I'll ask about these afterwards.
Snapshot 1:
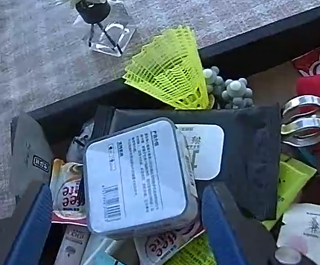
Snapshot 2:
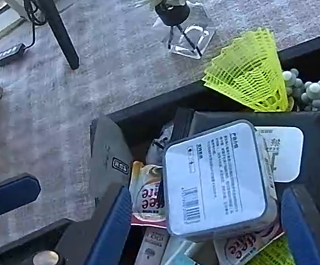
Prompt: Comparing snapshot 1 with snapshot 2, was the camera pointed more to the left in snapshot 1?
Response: No

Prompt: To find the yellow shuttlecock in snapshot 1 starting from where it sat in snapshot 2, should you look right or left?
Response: Left

